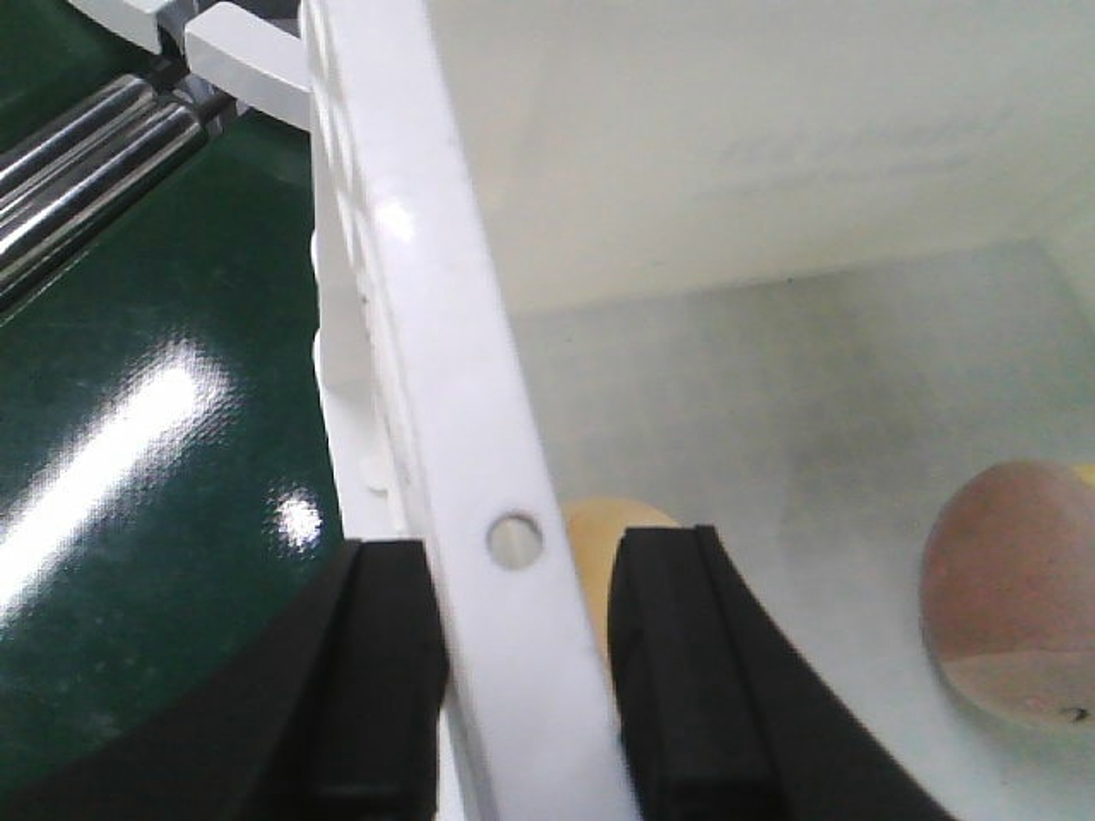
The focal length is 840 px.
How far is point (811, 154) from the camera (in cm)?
29.7
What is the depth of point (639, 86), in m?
0.236
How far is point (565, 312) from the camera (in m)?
0.364
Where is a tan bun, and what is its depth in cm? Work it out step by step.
Position in the image: (1010, 555)
Endpoints: (1007, 464), (1007, 717)
Apparent size = 717 - 464 = 253 px
Physical size ≈ 8.8 cm
Distance from the camera = focal length * physical size / apparent size = 840 * 8.8 / 253 = 29.2 cm
